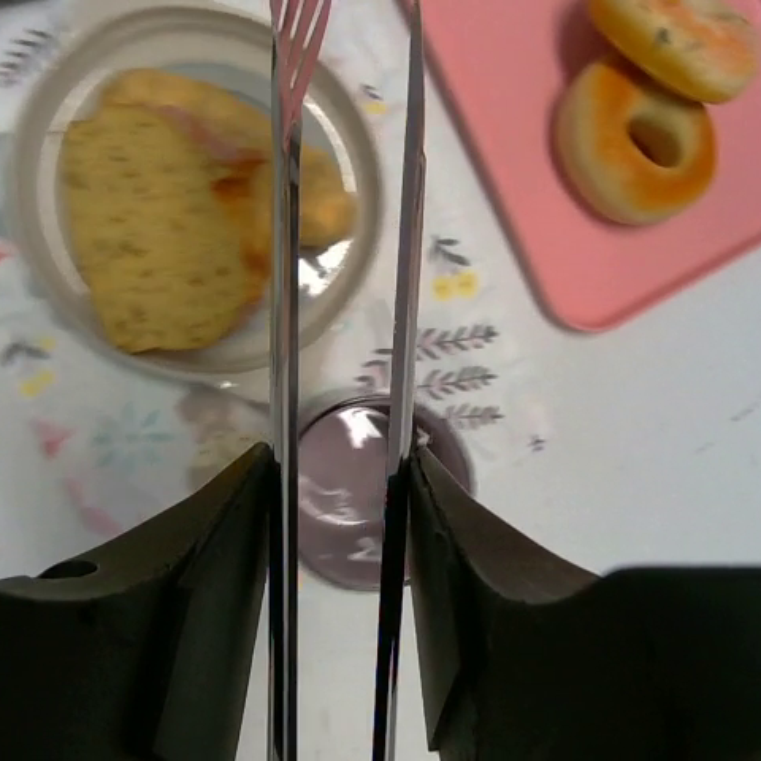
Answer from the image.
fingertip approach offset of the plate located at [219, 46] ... 0.254 m
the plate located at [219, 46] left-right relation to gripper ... Left
